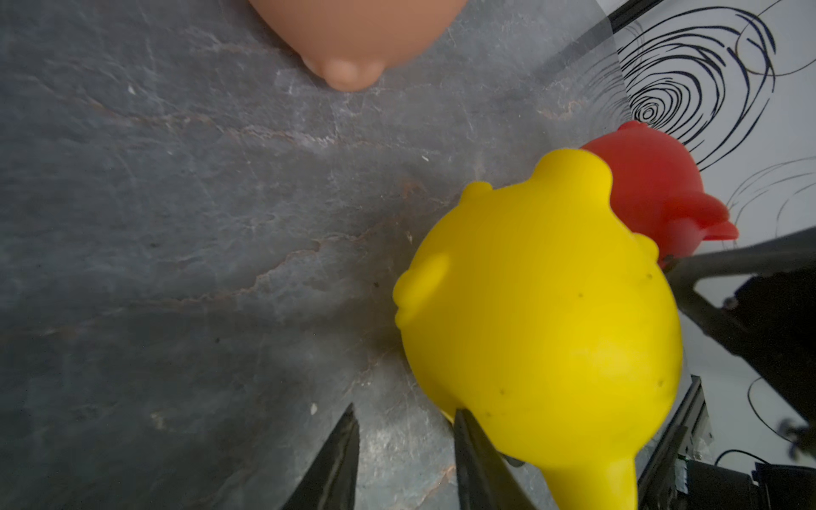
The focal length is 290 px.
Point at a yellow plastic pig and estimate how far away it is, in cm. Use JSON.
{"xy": [539, 323], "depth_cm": 8.4}
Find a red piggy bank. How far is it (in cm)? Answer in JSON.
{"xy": [661, 202], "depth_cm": 19.1}
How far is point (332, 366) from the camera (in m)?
0.124
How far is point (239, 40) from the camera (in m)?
0.123
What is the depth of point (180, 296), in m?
0.096
